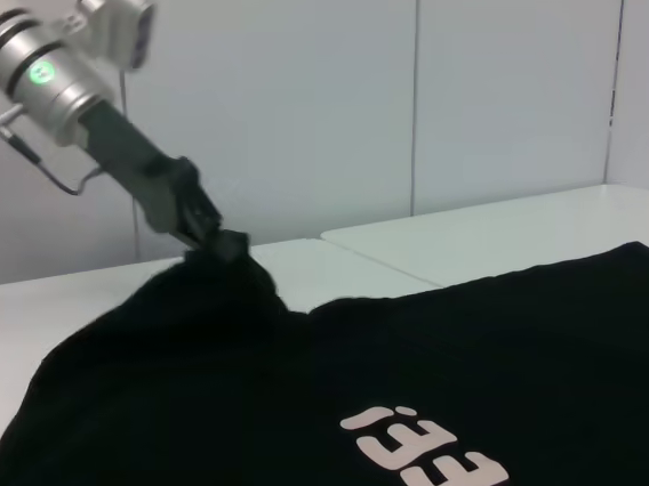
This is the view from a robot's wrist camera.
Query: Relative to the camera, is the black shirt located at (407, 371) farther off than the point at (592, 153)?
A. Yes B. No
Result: B
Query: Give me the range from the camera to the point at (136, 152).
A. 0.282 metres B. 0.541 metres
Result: B
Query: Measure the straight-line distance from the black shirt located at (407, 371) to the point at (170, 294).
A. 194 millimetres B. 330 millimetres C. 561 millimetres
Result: A
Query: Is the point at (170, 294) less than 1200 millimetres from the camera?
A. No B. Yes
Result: B
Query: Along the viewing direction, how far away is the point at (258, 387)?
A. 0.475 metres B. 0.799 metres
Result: A
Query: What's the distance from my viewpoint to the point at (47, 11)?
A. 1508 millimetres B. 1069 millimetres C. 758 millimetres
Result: C
